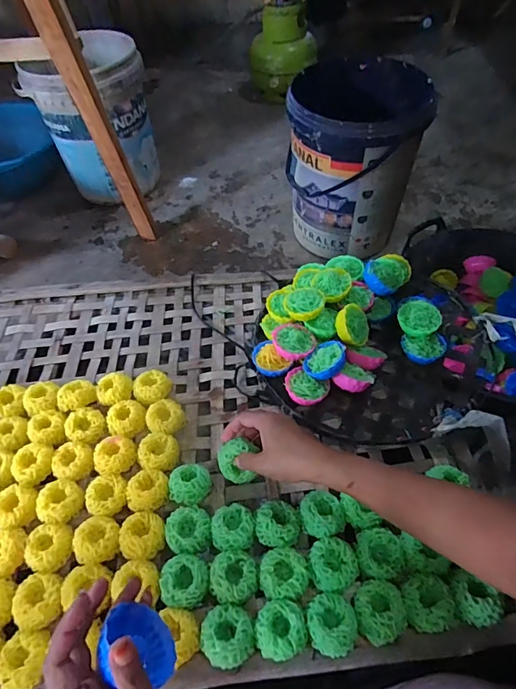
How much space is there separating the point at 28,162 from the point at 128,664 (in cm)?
137.7

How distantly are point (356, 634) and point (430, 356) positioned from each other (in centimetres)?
36.5

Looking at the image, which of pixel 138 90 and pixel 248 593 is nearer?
pixel 248 593

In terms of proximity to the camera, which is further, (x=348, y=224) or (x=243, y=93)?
(x=243, y=93)

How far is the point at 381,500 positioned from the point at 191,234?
38.12 inches

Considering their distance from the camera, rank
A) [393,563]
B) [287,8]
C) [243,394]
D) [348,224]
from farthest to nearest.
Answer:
[287,8] → [348,224] → [243,394] → [393,563]

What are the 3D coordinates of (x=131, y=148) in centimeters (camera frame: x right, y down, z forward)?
(-35.6, -55.2, 118.6)

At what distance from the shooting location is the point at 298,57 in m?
1.53

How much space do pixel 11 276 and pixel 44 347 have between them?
565mm

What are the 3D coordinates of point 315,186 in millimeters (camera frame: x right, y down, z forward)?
(129, -355, 942)

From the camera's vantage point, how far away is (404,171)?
0.93 m

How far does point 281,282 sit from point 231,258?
40.7cm

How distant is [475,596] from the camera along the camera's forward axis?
41.5 centimetres

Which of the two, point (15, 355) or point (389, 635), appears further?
point (15, 355)

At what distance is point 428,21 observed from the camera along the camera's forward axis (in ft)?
5.76

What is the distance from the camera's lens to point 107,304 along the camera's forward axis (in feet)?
2.42

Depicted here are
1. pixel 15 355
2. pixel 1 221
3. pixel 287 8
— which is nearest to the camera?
pixel 15 355

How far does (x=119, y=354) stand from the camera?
0.68 m

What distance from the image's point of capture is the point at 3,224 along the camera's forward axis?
51.24 inches

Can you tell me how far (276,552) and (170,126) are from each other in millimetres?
1589

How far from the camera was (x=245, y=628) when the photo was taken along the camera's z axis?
414mm

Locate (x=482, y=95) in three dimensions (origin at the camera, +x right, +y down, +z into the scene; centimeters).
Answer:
(73.2, -81.0, 137.0)

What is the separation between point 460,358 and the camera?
636mm
